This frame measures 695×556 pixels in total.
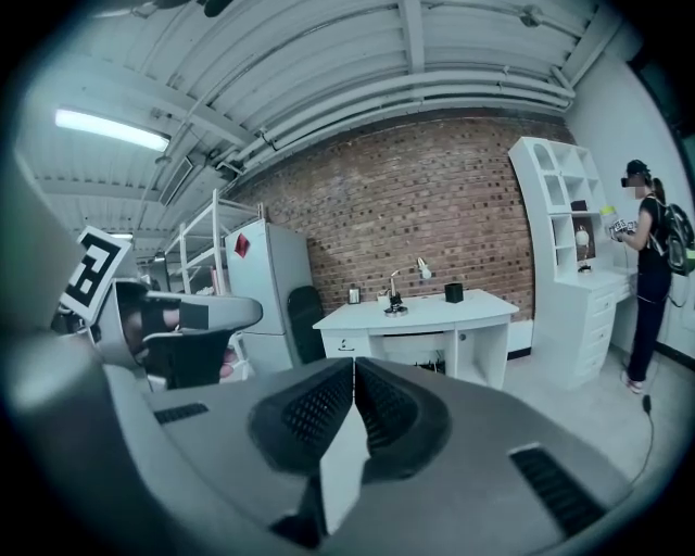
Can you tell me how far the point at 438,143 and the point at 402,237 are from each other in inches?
38.09

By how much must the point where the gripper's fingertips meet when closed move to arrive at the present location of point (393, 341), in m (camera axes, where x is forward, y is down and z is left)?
(1.197, 0.488, -0.367)

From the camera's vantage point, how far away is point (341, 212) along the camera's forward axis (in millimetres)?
1492

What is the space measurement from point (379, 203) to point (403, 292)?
81.7 cm

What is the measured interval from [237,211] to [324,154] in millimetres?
1102

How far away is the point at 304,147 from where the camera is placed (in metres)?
1.559

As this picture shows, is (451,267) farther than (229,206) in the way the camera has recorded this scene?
No

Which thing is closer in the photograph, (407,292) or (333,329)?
(333,329)

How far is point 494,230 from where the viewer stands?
109.1 cm

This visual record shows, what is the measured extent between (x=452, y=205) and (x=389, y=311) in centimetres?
103.5

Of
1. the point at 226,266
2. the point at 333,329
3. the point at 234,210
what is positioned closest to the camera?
the point at 333,329

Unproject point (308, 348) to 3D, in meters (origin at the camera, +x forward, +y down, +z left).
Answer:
(1.241, 0.572, 0.337)

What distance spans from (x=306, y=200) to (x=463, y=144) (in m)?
1.623

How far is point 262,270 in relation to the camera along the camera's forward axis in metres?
1.081

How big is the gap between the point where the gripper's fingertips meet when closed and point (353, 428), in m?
1.055

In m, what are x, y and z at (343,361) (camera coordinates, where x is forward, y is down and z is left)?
(0.101, 0.055, 0.005)

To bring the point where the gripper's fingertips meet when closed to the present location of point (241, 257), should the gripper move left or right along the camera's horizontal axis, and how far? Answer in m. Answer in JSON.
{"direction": "left", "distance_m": 0.840}

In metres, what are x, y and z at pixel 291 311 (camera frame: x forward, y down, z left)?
(1.158, 0.251, 0.437)

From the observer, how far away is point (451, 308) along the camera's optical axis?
0.890 meters

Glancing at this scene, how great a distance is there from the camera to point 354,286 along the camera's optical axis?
1.519 m

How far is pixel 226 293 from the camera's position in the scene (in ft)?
4.109

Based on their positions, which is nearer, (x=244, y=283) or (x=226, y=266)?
(x=244, y=283)

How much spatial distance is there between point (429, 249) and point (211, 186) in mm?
2905

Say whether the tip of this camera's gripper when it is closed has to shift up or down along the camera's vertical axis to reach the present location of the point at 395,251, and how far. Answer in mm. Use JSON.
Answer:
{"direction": "up", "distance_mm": 276}

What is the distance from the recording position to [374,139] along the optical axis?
52.10 inches

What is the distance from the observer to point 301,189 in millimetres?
1607

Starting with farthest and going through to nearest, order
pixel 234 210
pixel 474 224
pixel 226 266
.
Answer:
pixel 234 210 → pixel 226 266 → pixel 474 224
